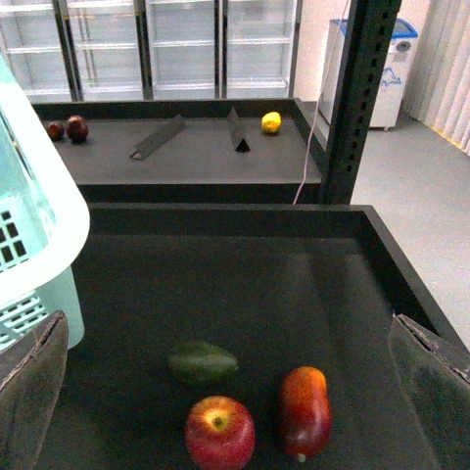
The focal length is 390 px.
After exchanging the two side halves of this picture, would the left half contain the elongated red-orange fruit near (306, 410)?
yes

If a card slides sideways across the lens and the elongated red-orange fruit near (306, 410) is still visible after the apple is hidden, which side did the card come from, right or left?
left

